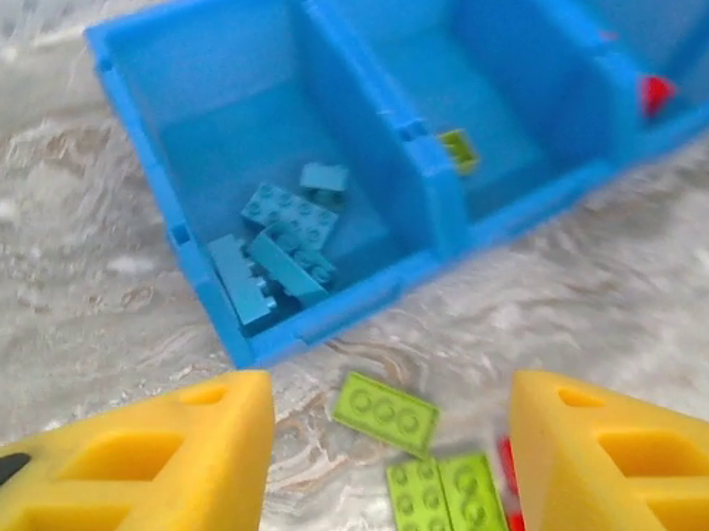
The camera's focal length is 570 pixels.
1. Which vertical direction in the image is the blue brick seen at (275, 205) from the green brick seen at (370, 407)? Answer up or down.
Up.
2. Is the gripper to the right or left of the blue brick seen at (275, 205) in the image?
Right.
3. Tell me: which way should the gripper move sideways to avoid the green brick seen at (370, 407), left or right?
Right.
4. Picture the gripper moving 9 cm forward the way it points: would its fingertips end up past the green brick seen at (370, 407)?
No.
